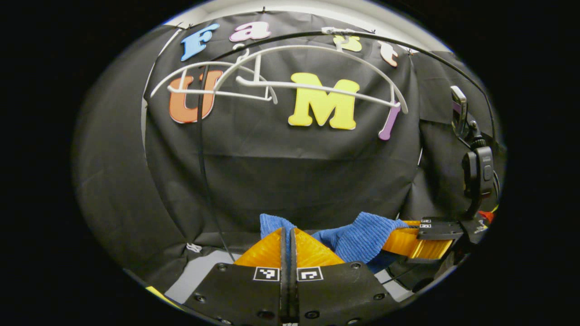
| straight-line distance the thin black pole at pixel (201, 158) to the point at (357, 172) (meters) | 0.745 |
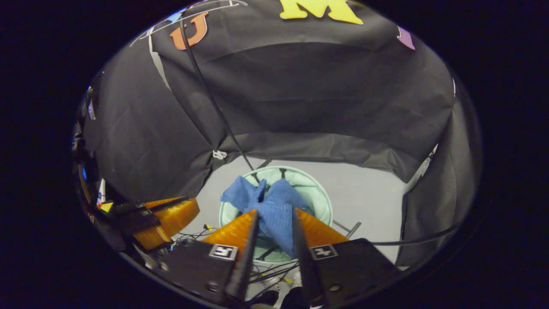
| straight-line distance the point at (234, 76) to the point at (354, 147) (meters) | 0.945 |
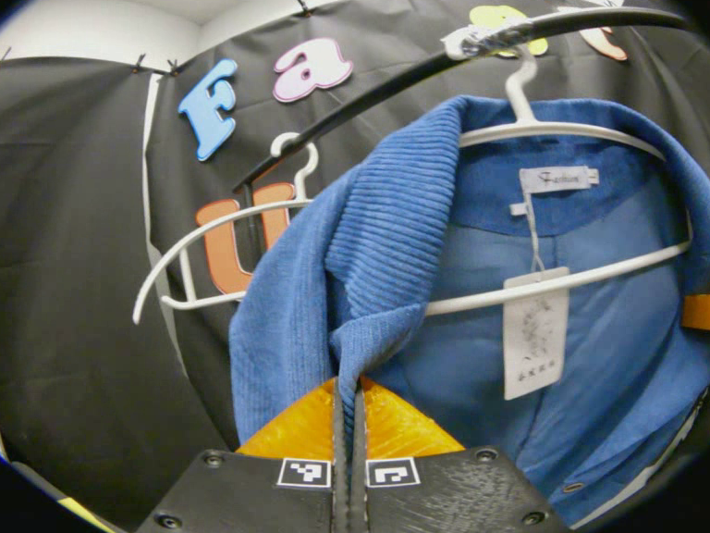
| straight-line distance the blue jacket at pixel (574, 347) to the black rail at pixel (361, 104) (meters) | 0.251 |
